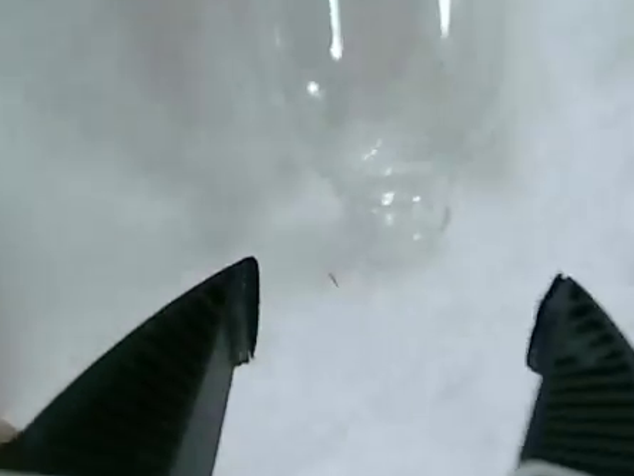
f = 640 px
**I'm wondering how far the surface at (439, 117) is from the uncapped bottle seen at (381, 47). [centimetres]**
The distance is about 2.2 centimetres.

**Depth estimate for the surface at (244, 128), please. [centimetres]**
I'd estimate 15.2 centimetres.

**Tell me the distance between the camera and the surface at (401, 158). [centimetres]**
It's about 15.7 centimetres away.

